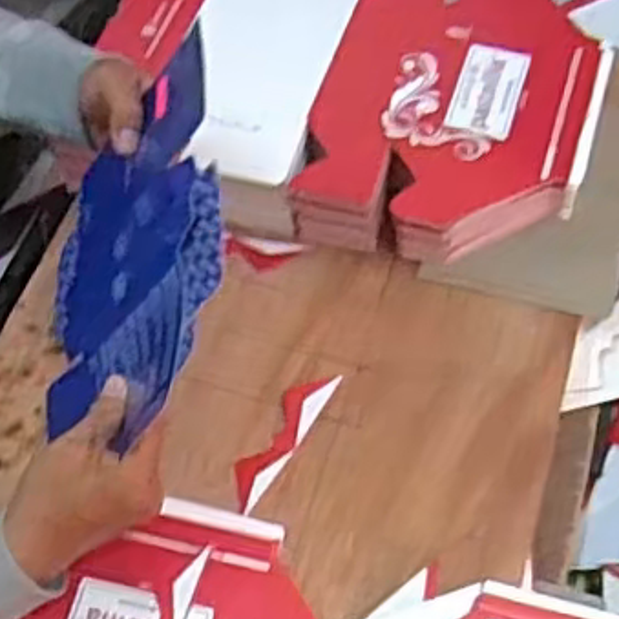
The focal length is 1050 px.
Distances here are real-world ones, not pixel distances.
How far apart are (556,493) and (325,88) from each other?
13.54 inches

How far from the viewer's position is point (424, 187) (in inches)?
30.05

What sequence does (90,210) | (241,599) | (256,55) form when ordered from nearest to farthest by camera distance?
1. (241,599)
2. (90,210)
3. (256,55)

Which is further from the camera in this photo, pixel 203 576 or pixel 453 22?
pixel 453 22

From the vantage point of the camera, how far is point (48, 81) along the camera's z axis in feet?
2.50

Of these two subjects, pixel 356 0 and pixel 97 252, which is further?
pixel 356 0

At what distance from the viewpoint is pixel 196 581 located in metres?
0.66

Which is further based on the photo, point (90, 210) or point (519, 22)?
point (519, 22)

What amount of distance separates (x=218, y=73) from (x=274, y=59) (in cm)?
4.7

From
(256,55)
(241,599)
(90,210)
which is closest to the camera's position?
(241,599)

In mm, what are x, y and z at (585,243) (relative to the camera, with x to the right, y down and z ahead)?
(213, -51, 822)

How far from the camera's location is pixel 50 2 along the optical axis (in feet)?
3.19

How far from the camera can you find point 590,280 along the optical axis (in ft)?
2.64

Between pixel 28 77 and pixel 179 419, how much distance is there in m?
0.28

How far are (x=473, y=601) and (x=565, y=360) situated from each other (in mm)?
198

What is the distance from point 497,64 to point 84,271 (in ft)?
1.17

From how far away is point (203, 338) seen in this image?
77.7cm

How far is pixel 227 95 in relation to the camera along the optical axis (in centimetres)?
79.3

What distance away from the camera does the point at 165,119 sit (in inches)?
25.63

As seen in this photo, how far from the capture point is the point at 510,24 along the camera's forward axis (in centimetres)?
85.7

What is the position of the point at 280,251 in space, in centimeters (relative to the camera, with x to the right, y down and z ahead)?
(-2.3, -4.6, 82.1)

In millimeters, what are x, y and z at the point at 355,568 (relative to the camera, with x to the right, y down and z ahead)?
(29, 167, 678)

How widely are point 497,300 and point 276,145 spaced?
0.653 feet
